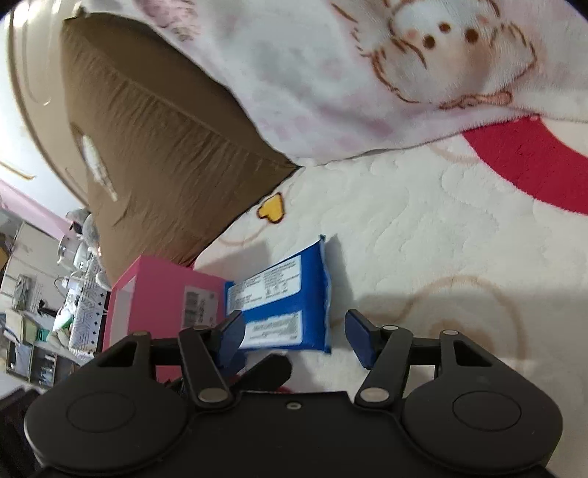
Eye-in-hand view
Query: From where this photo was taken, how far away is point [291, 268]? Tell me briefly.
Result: From the viewpoint of this photo, point [291, 268] is 203 mm away.
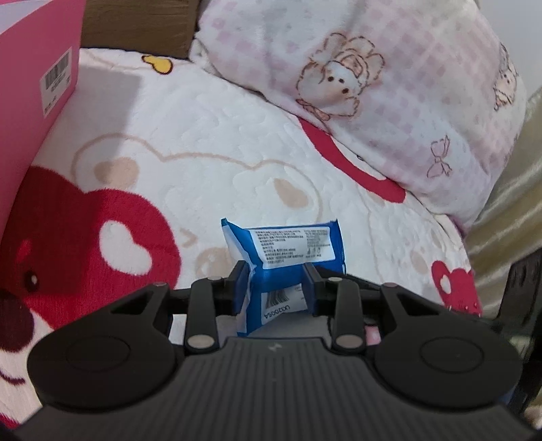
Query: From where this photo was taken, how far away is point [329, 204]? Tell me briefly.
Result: From the viewpoint of this photo, point [329, 204] is 265 mm away.
